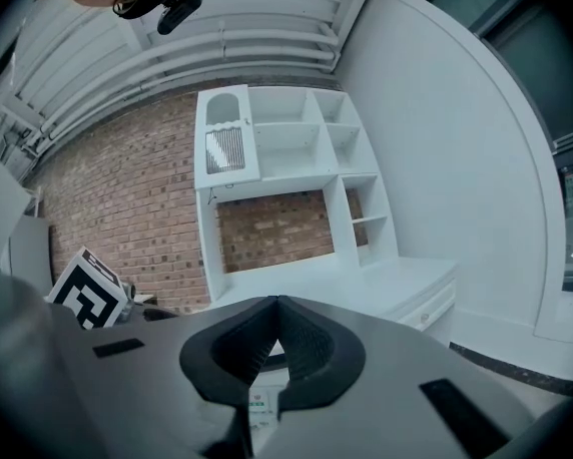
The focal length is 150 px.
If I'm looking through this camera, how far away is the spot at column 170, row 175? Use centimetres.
The camera is 83 cm from the spot at column 170, row 175.
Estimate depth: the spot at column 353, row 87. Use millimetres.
The depth is 982 mm.
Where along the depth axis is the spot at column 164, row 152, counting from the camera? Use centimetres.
The depth is 82 cm.
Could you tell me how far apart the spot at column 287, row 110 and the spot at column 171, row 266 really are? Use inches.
51 in or so.
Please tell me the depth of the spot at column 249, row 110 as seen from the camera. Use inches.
Approximately 25 in.
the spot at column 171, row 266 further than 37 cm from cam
Yes.
